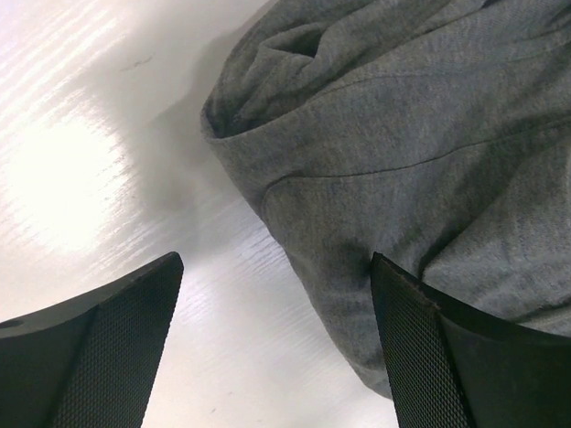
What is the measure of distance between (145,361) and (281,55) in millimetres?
115

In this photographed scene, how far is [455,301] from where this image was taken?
0.094 metres

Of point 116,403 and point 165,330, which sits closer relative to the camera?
point 116,403

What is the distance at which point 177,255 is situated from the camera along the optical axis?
0.481 feet

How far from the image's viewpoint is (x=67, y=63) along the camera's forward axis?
13.6 cm

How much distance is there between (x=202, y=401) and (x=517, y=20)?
24.9 cm

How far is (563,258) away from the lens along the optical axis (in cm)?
15.6

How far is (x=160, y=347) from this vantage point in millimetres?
127

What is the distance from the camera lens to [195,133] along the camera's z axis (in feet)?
0.510

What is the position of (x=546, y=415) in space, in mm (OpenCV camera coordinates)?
(39, 30, 52)

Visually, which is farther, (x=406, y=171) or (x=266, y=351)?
(x=266, y=351)

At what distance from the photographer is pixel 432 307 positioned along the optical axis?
0.290 ft

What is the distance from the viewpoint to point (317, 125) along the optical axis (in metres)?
0.131

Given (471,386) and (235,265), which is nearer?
(471,386)

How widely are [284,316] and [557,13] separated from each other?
0.622 feet

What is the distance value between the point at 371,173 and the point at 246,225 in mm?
68

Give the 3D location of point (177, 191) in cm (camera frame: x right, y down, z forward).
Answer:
(-4.9, -1.0, 16.3)

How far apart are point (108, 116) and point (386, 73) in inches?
4.33

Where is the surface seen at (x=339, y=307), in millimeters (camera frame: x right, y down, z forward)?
(24, 41, 157)

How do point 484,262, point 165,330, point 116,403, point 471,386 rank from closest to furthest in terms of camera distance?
point 471,386, point 116,403, point 165,330, point 484,262

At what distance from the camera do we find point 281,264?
190 millimetres

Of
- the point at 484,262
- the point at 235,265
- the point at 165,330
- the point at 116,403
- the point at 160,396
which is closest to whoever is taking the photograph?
the point at 116,403

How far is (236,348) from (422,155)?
0.145 m
